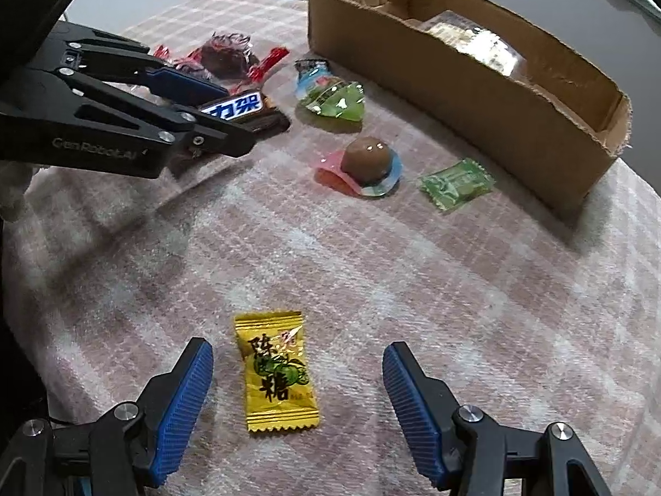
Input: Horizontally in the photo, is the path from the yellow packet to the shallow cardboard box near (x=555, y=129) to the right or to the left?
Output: Right
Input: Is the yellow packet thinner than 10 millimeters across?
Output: Nope
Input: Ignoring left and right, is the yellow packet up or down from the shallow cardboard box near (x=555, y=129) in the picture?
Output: Down
